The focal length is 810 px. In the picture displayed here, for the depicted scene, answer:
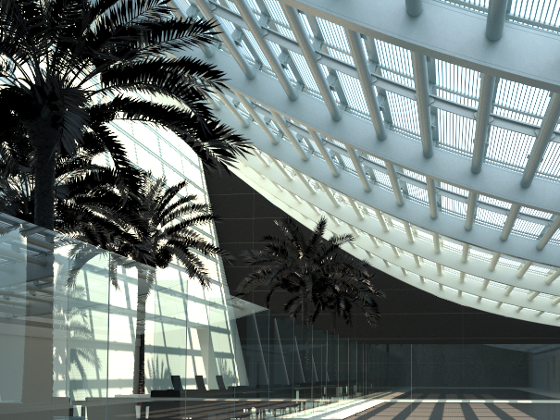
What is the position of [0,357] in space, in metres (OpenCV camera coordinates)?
(-2.49, 1.33, 7.35)

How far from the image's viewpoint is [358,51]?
1157cm

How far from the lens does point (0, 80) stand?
23.3 metres

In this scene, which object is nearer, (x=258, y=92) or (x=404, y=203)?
(x=258, y=92)

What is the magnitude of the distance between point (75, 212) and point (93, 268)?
29.3ft

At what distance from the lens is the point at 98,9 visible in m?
11.6

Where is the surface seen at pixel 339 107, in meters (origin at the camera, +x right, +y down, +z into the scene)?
(1.16, -1.95, 16.03)

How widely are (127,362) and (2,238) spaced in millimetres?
3072

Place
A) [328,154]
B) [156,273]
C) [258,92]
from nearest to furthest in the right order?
[156,273] → [258,92] → [328,154]

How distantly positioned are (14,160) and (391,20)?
9.63 meters

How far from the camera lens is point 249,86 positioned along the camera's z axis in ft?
53.9

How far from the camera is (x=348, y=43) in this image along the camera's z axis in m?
11.5

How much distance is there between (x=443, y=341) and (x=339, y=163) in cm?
1933

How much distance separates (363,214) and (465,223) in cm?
710

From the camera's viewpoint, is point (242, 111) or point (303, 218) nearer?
point (242, 111)

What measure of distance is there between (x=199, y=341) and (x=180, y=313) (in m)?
1.04

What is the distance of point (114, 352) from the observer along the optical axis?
9731 millimetres

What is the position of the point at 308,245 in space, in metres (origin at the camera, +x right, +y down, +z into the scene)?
(1.01, 1.25, 28.44)

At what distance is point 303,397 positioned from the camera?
21.6 m

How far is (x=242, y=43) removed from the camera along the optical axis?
625 inches

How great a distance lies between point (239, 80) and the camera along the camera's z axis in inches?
650

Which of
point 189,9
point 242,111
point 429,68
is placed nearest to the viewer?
point 429,68
